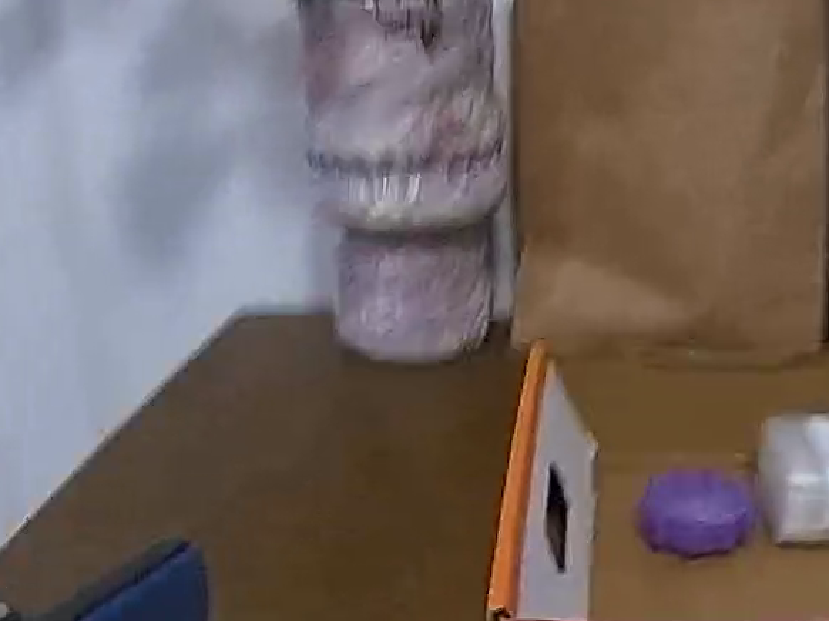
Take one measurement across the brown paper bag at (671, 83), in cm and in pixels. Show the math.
Physical size ~ 20.7 cm
Endpoints: (513, 81), (828, 86)
Size in the image = sqrt((828 - 513)**2 + (86 - 81)**2) = 315 px
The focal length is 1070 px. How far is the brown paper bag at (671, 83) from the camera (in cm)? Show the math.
Depth = focal length * physical size / size in the image = 1070 * 20.7 / 315 = 70.3 cm
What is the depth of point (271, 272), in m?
0.819
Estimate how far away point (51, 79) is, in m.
0.789
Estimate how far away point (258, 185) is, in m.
0.795
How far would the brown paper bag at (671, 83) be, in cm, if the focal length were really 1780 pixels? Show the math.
Depth = focal length * physical size / size in the image = 1780 * 20.7 / 315 = 117.0 cm
